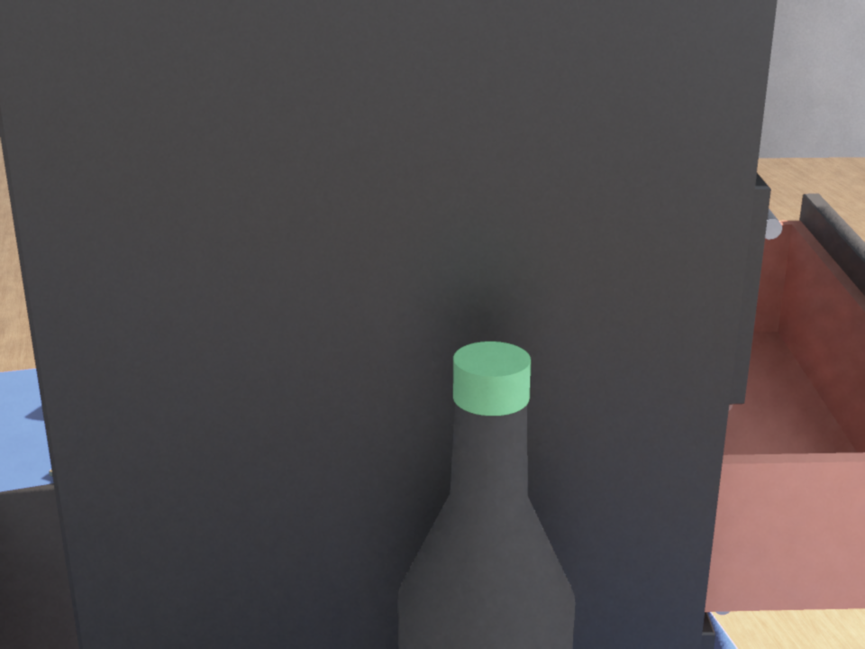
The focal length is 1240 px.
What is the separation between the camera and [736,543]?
1.957 ft

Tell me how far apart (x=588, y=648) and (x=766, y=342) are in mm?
355

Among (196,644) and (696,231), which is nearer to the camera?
(696,231)

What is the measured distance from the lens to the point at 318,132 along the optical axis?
19.09 inches

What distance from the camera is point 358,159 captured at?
0.49 m

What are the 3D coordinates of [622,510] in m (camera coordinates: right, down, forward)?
(0.087, 0.085, 0.566)

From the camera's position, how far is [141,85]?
475mm

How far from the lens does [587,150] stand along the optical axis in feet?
1.61

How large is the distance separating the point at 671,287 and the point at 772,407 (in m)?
0.31

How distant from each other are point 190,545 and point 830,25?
356mm

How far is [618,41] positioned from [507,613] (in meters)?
0.23

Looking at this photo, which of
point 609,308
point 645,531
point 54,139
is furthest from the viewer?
point 645,531

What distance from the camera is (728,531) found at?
593mm

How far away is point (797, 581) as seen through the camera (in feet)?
1.99

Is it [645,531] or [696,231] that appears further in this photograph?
[645,531]

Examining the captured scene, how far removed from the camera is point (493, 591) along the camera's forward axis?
495 millimetres

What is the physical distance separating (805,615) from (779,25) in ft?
6.23

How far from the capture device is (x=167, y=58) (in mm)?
470

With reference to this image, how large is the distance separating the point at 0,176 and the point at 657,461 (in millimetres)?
4215

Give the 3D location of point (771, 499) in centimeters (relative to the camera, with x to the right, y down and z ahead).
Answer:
(16.1, 8.3, 58.6)

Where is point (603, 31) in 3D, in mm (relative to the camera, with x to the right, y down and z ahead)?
(65, -112, 472)

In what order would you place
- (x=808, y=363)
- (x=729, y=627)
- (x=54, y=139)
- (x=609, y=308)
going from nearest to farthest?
(x=54, y=139)
(x=609, y=308)
(x=808, y=363)
(x=729, y=627)
